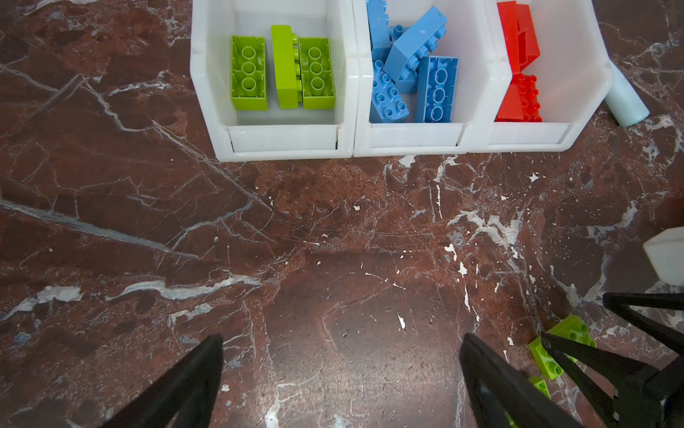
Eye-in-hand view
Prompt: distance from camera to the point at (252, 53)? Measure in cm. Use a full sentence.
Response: The distance between the lens and the point at (252, 53) is 23.8cm.

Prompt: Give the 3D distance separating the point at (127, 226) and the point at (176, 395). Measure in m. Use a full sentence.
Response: The point at (127, 226) and the point at (176, 395) are 0.208m apart.

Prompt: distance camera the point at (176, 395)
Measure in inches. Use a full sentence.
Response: Along the camera's viewing axis, the point at (176, 395) is 2.7in out.

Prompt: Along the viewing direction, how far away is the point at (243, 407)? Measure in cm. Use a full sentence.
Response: In this image, the depth of the point at (243, 407) is roughly 20.4cm.

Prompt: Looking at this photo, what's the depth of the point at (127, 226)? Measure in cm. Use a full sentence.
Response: The depth of the point at (127, 226) is 21.5cm.

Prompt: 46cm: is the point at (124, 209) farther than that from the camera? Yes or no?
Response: No.

